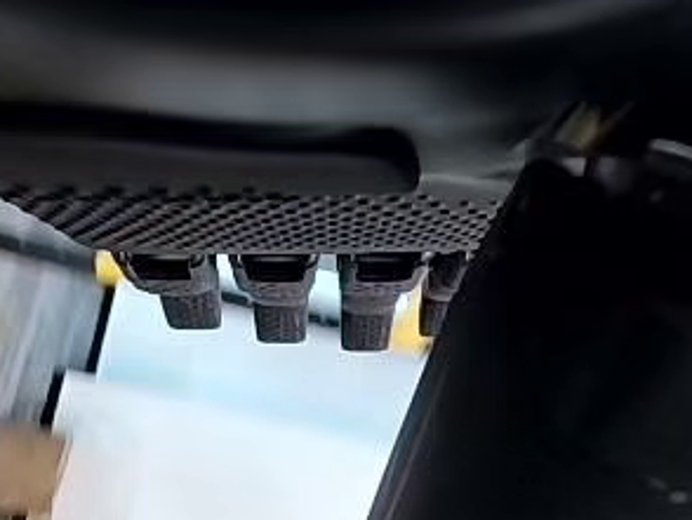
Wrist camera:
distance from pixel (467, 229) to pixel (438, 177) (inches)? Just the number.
0.9
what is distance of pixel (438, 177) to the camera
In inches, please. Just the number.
2.5
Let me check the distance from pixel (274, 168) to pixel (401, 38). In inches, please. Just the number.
0.7
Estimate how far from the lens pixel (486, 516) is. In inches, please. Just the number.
2.4
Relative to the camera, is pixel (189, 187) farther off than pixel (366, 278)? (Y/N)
N
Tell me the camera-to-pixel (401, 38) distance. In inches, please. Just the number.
2.0
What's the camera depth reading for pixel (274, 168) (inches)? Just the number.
2.5
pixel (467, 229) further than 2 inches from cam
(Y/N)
Y
